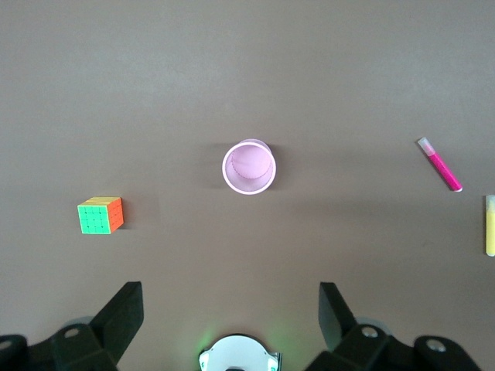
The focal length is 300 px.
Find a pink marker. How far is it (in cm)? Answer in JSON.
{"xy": [441, 164], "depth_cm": 57.1}
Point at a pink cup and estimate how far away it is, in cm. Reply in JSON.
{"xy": [249, 167], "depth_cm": 59.4}
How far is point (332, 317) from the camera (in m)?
0.123
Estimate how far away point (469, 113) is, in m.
0.553
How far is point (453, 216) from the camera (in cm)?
60.1
